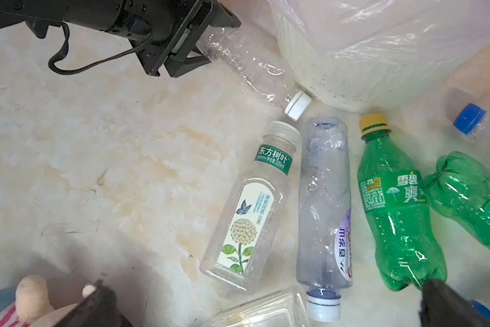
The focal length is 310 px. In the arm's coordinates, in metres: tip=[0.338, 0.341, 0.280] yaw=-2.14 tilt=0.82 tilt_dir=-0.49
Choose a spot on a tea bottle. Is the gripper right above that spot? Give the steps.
Tea bottle: at (250, 212)
Going straight down, the gripper lands at: (286, 257)
Offset right in the image ≈ -0.032 m
Offset up in the image ≈ 0.040 m
Image right, in the arm's axes = (cos(yaw), sin(yaw)) = (cos(-2.14), sin(-2.14)) = (-0.539, -0.842)
Image up, in the arm's axes = (-sin(yaw), cos(yaw)) = (0.842, -0.539)
Move = offset right * image right + offset up * image up = -0.032 * (-0.539, -0.842) + 0.040 * (0.842, -0.539) = (0.051, 0.005) m
New position = tip + move = (0.338, 0.341) + (0.051, 0.005) = (0.389, 0.346) m
Length of the move = sqrt(0.051^2 + 0.005^2) = 0.051 m
Lined up (within 0.02 m)? 0.051 >= 0.02, so no
